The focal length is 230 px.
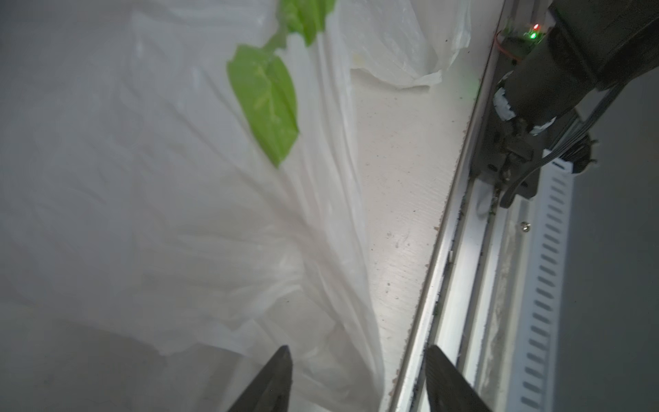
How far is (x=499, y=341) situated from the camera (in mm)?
198

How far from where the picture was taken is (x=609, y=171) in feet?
0.887

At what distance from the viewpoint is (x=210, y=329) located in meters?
0.158

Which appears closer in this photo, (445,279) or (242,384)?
(242,384)

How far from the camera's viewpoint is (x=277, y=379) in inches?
2.80

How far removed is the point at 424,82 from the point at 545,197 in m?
0.172

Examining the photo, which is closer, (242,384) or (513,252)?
(242,384)

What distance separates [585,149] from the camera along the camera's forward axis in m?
0.269

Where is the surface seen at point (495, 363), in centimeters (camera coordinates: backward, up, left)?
(-19.3, -11.0, -11.9)

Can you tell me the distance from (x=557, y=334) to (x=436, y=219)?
0.479 feet

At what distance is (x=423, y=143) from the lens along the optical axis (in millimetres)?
234

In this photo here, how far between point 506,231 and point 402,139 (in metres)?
0.132

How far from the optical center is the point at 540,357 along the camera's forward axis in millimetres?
201

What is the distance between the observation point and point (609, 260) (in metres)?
0.239

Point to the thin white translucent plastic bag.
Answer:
(214,232)

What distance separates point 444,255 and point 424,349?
0.076 meters

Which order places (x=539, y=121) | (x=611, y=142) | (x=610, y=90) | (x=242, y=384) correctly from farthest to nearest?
(x=611, y=142) > (x=539, y=121) > (x=610, y=90) > (x=242, y=384)

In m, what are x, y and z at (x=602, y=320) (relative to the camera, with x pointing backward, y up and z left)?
(-0.221, -0.087, -0.242)
